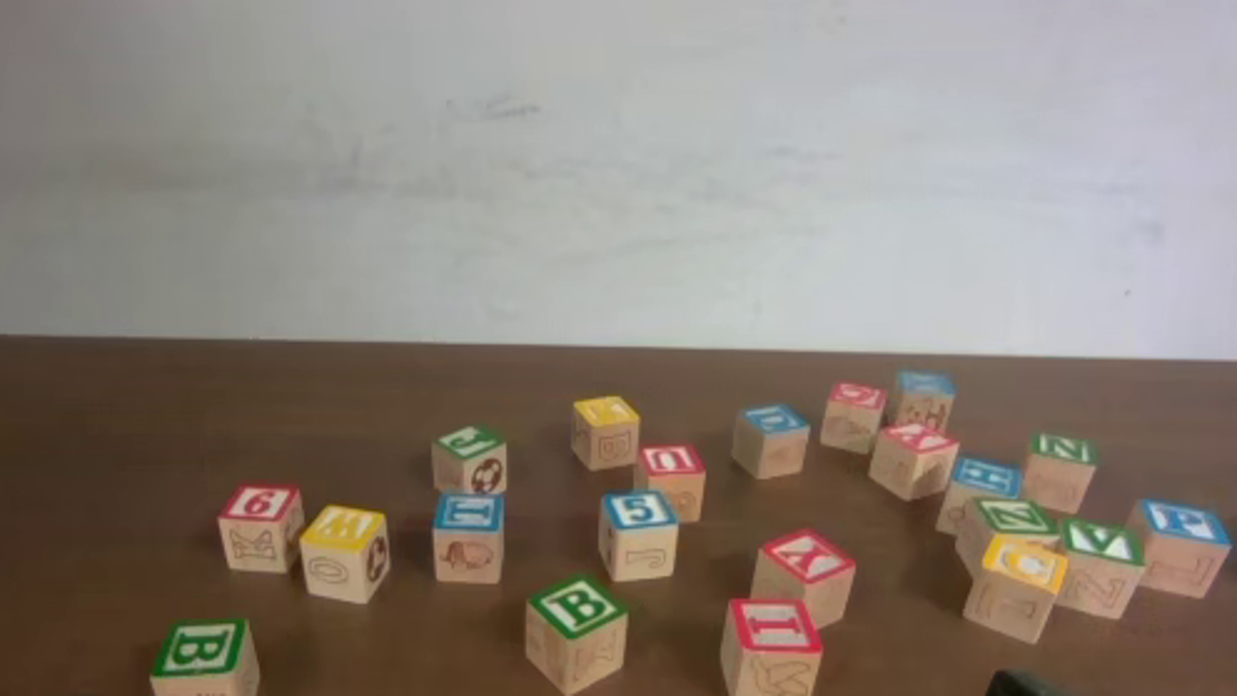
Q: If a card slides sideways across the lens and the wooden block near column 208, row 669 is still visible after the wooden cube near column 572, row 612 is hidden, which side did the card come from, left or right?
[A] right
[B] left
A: [A] right
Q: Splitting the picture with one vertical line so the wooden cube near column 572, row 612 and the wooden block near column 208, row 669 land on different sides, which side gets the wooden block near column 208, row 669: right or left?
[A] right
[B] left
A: [B] left
